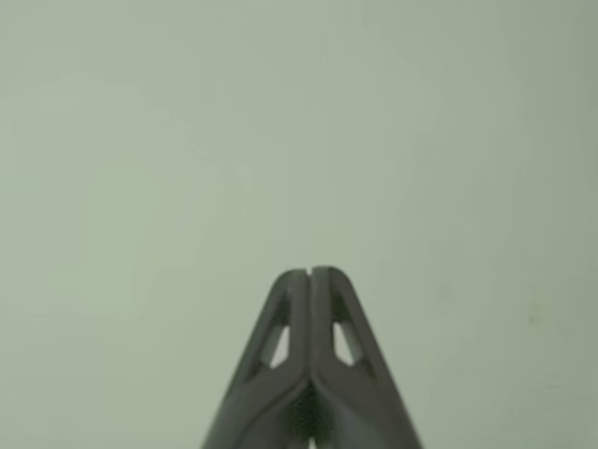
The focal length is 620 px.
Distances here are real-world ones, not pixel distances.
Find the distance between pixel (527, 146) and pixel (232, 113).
29.3 cm

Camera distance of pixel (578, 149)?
62.6 cm

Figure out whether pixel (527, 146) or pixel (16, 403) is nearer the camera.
pixel (527, 146)

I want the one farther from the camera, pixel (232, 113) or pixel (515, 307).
pixel (515, 307)

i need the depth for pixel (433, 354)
73.3 cm

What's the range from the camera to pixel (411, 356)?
73.3 cm

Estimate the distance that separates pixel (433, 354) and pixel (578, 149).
28.0 cm

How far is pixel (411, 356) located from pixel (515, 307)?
13.2 cm

